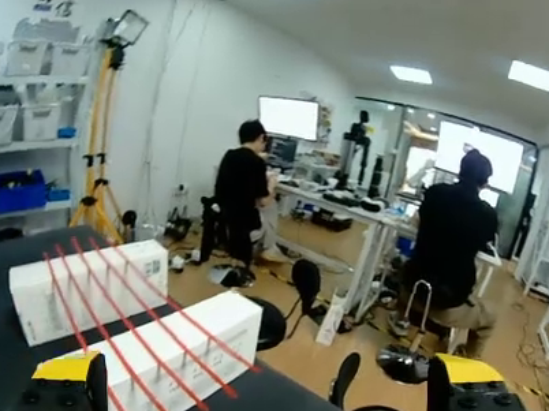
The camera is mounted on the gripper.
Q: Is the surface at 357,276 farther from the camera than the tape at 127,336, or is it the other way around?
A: I think the surface at 357,276.
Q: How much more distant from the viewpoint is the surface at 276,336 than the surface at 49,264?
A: I'd say 27 in.
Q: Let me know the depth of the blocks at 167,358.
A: Close to 10 in.
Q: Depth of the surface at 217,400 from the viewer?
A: Its depth is about 12 in.
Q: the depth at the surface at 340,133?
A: It's roughly 228 in from the lens.
